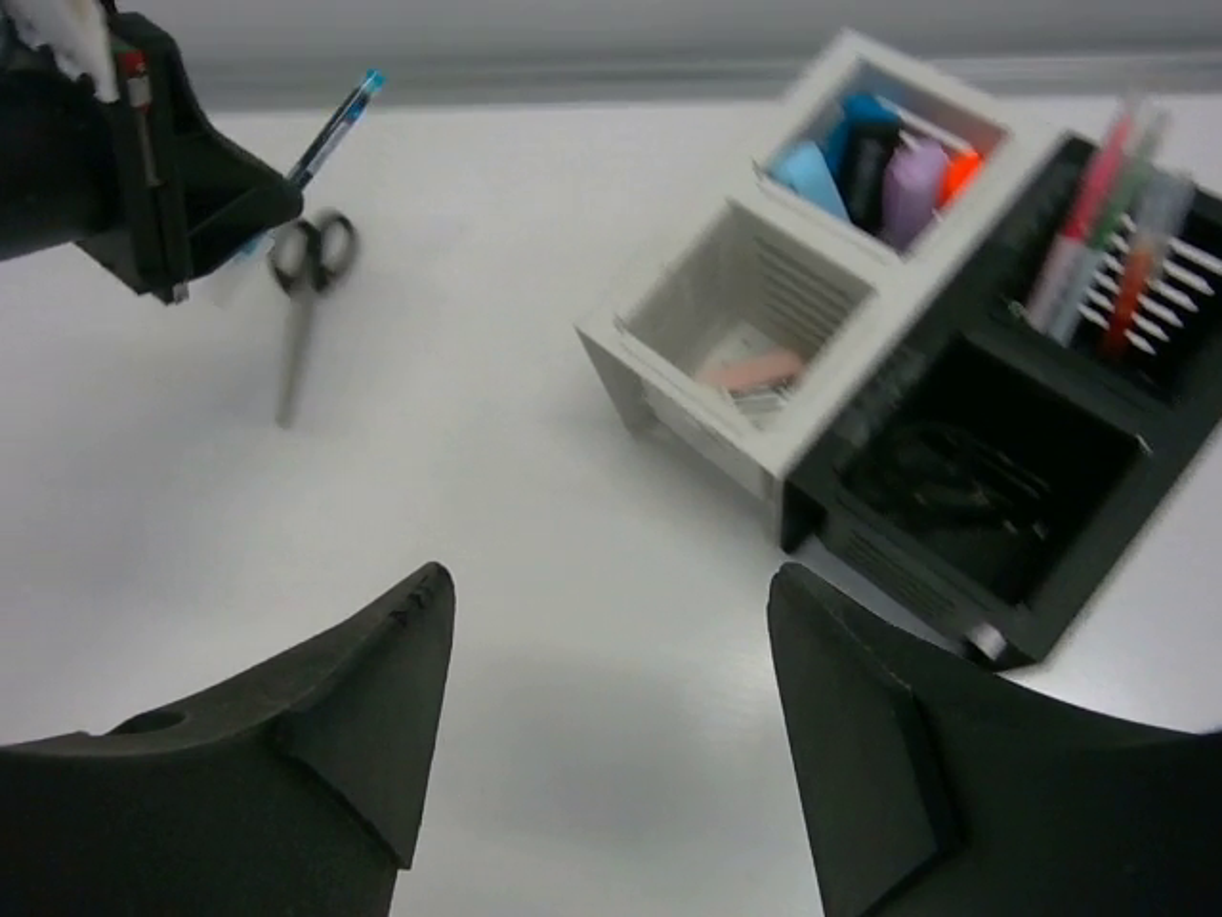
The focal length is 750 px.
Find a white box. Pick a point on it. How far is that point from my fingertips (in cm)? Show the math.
Where the fingertips would meet: pixel (610, 582), depth ≈ 14.9 cm
White box: pixel (757, 268), depth ≈ 35.2 cm
Ahead = object depth - fingertip depth = 35.2 - 14.9 = 20.3 cm
Right of the fingertips ≈ 6.6 cm
Down from the fingertips ≈ -11.5 cm
Distance = sqrt(ahead^2 + right^2 + down^2) = sqrt(20.3^2 + 6.6^2 + (-11.5)^2) = 24.2 cm
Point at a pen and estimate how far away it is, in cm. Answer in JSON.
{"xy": [1110, 157], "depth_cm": 28.4}
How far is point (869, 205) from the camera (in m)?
0.34
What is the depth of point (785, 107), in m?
0.33
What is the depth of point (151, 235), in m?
0.28
